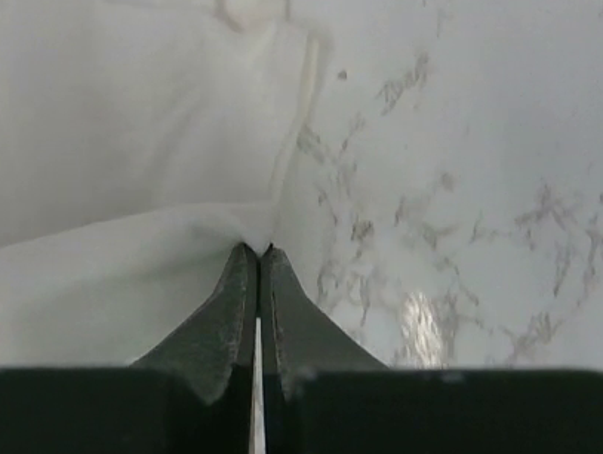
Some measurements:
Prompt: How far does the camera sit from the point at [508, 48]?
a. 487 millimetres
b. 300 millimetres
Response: b.

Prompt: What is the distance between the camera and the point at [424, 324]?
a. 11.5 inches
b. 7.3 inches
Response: a.

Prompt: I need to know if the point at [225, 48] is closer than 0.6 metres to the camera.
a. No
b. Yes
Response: b.

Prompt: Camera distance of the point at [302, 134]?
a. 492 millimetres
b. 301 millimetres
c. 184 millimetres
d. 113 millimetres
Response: b.

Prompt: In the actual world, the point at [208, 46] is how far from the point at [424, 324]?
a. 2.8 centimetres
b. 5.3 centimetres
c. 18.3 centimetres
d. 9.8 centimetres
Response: c.

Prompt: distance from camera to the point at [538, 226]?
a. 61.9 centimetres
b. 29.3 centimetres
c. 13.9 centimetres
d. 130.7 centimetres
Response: b.

